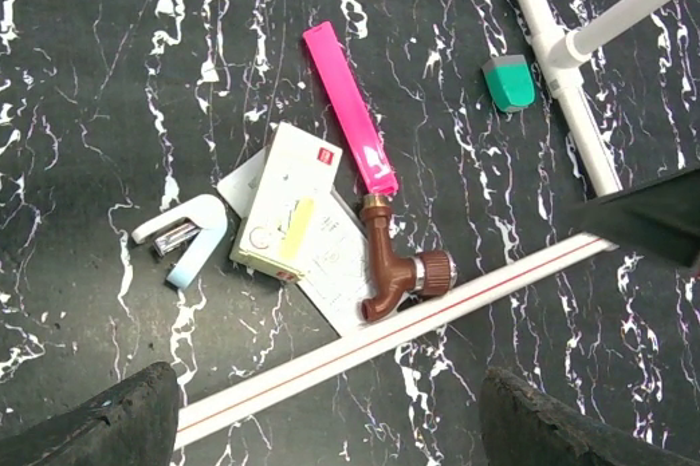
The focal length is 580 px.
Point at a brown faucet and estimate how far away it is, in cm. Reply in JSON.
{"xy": [423, 275], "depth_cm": 47.8}
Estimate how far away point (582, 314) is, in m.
0.592
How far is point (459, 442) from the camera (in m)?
0.510
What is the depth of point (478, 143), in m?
0.570
